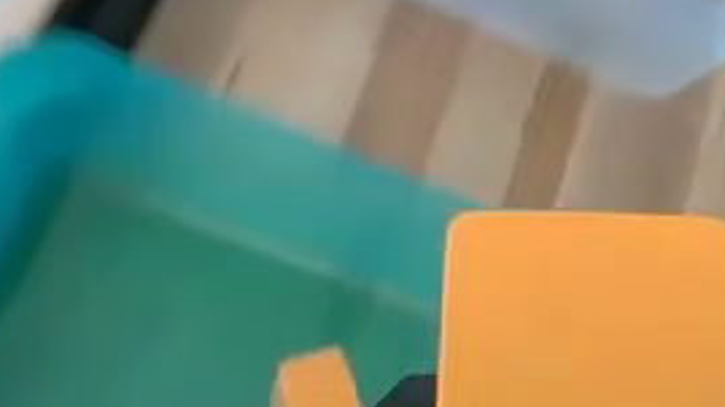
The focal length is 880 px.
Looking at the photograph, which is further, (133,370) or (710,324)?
(133,370)

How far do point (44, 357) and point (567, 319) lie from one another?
197 millimetres

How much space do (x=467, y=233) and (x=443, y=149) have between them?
199 millimetres

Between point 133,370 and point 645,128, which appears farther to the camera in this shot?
point 645,128

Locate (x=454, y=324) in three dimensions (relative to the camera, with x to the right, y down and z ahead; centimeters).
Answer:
(0.9, 1.2, 8.4)

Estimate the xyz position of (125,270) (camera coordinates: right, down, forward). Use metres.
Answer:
(-0.066, 0.020, 0.258)

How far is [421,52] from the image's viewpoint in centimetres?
29.9

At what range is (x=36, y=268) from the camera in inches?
10.04

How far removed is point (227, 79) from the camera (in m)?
0.288

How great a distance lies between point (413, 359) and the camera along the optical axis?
0.258 m

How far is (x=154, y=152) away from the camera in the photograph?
0.249 metres

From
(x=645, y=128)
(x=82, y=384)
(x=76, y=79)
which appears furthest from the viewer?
(x=645, y=128)

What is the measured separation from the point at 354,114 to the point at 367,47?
0.026 meters

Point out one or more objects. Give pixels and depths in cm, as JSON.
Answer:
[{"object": "orange block", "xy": [596, 362], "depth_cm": 8.0}]

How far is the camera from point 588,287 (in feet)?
0.276

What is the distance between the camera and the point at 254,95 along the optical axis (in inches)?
11.30

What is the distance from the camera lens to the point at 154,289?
25.7 centimetres
